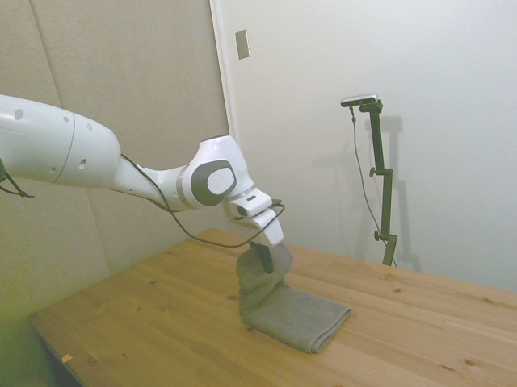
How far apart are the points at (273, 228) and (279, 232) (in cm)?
1.7
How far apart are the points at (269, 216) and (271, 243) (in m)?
0.057
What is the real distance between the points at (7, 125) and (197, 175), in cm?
29.4
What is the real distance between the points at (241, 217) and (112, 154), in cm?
32.1
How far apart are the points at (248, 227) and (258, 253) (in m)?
0.080
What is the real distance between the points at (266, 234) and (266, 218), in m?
0.034
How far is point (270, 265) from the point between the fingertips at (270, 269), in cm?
1.7
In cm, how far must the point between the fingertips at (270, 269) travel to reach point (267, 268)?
1.8
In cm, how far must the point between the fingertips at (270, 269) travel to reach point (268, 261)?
3.0
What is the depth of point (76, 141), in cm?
44.2
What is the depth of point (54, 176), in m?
0.441
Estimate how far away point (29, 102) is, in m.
0.418
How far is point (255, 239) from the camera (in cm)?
72.8
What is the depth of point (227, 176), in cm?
64.3
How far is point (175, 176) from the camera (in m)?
0.651
